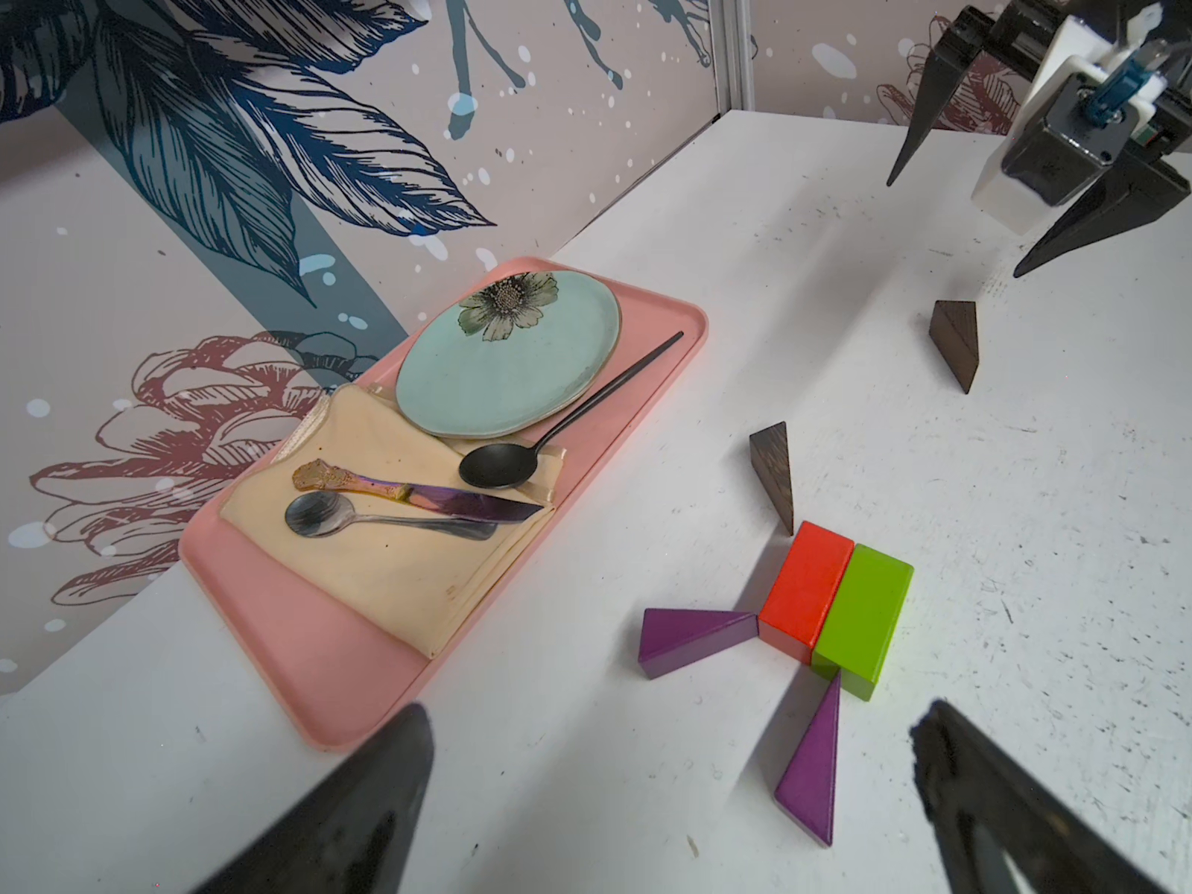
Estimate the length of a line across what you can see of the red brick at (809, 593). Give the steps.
True span ≈ 2.9 cm
Edge pixels: (776, 579), (832, 603)
Apparent span = √((832 - 776)² + (603 - 579)²) = 61 px
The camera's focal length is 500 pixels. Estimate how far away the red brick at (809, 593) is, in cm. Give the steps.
Distance = focal length × true span / apparent span = 500 × 2.9 / 61 = 23.8 cm
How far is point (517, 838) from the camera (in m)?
0.24
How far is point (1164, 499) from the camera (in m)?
0.28
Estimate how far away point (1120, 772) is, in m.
0.21
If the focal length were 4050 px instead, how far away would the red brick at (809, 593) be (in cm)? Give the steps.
Distance = focal length × true span / apparent span = 4050 × 2.9 / 61 = 192.5 cm
